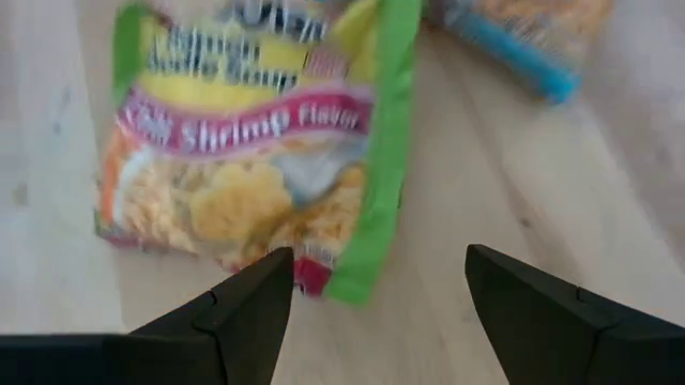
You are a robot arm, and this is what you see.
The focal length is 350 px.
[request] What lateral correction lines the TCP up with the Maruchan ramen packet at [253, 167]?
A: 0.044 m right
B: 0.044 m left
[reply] B
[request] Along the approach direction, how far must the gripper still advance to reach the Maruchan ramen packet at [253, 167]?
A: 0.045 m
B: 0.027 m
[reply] B
